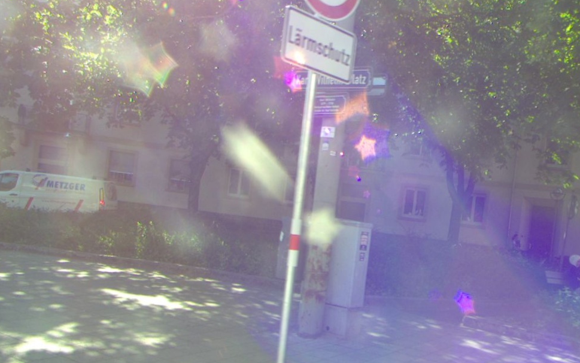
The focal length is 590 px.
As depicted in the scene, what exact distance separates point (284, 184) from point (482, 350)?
2513 centimetres

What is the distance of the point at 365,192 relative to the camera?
36279 mm

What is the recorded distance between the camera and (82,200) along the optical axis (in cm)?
2114

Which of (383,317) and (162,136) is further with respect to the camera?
(162,136)

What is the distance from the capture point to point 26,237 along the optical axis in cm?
1249

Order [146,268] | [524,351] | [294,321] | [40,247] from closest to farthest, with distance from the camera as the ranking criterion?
1. [524,351]
2. [294,321]
3. [146,268]
4. [40,247]

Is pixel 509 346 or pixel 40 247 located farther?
pixel 40 247

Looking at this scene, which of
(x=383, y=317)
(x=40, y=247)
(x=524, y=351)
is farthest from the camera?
(x=40, y=247)

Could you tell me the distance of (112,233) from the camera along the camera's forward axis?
13180 millimetres

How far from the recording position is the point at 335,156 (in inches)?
267

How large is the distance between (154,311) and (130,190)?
25.6 m

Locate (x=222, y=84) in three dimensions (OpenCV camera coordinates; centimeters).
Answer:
(-122, -175, 1183)

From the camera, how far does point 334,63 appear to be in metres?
3.89

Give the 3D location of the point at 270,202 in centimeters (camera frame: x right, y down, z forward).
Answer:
(-92, 108, 3167)

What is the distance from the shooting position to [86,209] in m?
21.1

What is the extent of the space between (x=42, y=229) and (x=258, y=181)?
64.1ft

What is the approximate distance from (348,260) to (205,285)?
3731 millimetres

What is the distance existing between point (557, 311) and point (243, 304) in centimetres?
435

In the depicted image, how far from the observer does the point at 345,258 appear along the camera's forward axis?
6823 millimetres

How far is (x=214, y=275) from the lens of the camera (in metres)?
10.6

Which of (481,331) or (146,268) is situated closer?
(481,331)

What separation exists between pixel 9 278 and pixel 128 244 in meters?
2.85

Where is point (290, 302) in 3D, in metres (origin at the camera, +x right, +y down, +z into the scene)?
(0.02, 1.76, 8.93)
